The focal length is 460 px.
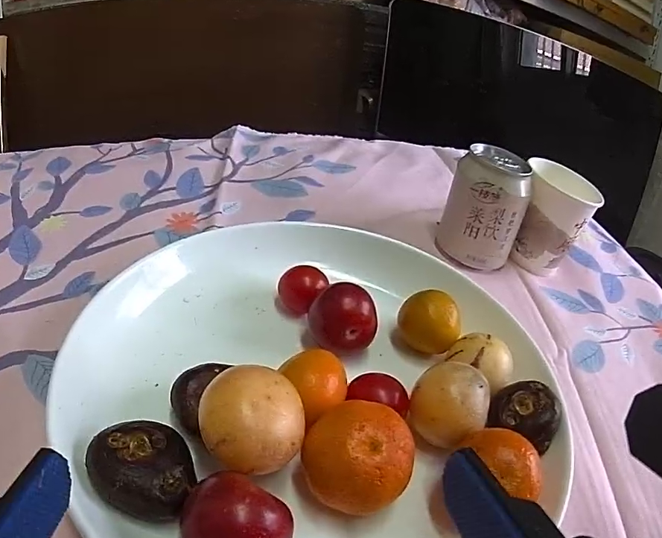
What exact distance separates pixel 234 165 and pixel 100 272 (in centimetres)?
19.7

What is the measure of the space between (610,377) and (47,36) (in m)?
1.147

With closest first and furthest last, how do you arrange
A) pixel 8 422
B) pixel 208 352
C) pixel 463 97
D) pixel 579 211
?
pixel 8 422
pixel 208 352
pixel 579 211
pixel 463 97

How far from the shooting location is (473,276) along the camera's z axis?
1.205ft

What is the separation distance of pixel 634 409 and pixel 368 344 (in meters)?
0.169

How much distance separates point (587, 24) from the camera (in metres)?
1.067

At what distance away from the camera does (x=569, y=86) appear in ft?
3.458

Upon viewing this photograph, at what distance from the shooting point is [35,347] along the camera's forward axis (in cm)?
22.1

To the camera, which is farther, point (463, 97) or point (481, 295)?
point (463, 97)

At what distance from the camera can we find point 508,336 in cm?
26.4

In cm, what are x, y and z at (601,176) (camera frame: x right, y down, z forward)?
(84.5, -30.6, 122.6)

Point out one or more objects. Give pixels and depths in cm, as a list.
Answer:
- black panel [523,82]: 102.9 cm
- white plate [144,313]: 23.9 cm

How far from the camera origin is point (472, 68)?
3.249 feet

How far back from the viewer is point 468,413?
19.8cm

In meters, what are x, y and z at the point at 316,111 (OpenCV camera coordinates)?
(-0.024, -0.379, 1.058)

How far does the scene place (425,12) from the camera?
0.905 meters

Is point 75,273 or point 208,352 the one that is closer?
point 208,352

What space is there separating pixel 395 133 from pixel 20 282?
3.054 ft
